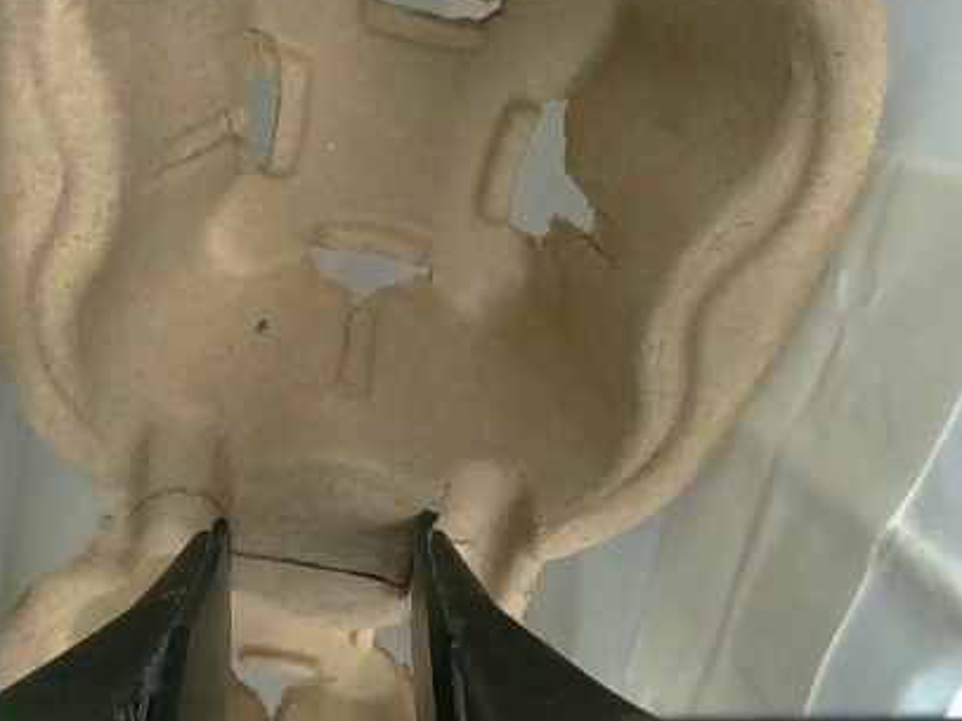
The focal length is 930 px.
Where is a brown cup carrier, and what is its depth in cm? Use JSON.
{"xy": [537, 386], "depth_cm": 15.1}
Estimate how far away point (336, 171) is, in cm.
15.1
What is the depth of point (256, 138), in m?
0.147
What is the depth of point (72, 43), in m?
0.108
